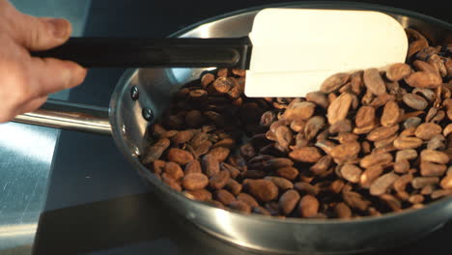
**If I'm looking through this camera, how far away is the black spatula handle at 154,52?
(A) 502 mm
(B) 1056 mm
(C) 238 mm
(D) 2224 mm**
(A)

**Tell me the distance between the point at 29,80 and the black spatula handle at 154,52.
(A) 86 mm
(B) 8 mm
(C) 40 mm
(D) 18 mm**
(A)

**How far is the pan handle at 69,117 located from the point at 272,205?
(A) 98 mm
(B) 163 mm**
(B)

